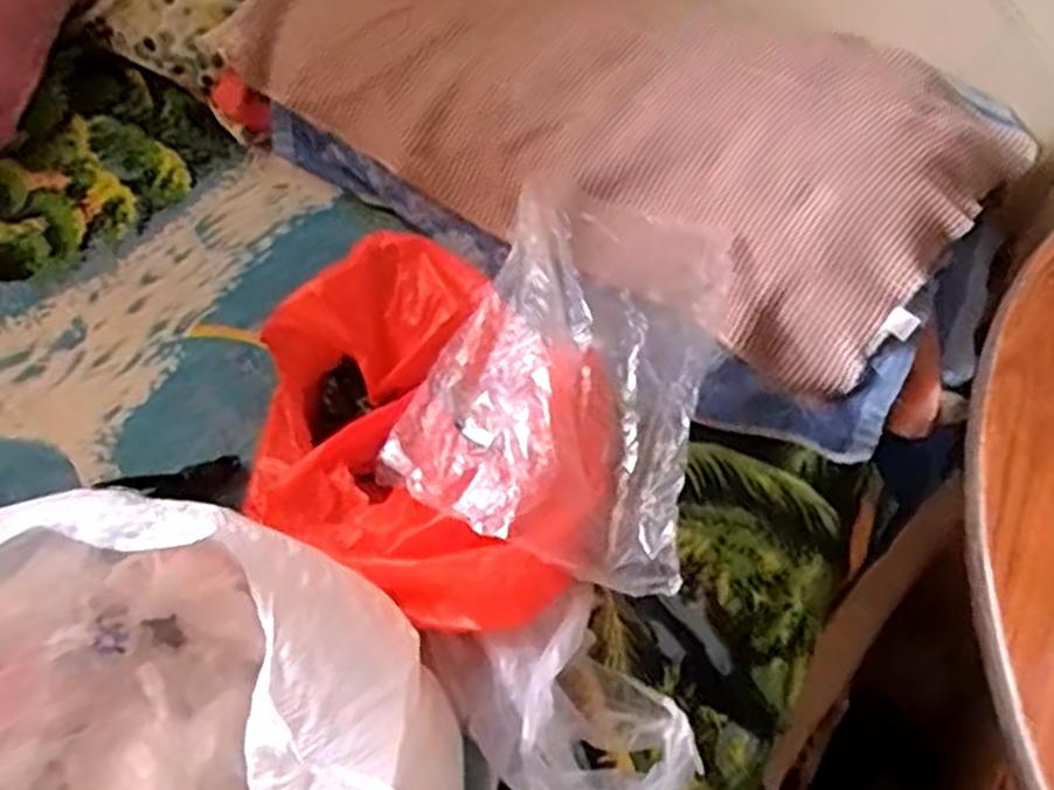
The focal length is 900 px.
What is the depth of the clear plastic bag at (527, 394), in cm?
64.3
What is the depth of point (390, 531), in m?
0.59
